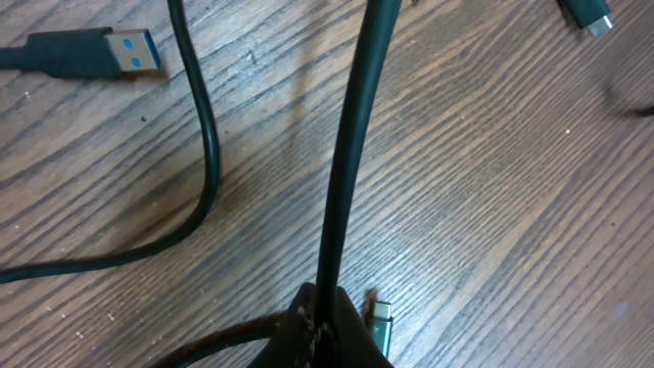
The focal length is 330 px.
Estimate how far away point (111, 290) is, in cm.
13.0
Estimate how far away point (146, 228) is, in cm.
13.1
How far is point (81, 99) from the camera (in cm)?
12.0
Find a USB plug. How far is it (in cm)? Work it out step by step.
Position in the image: (96, 52)
Opposite edges: (80, 30), (80, 78)
Size in pixels = 78 - 30 = 48 px
Real size ≈ 1.6 cm
Depth = focal length · real size / size in pixels = 330 · 1.6 / 48 = 11.0 cm
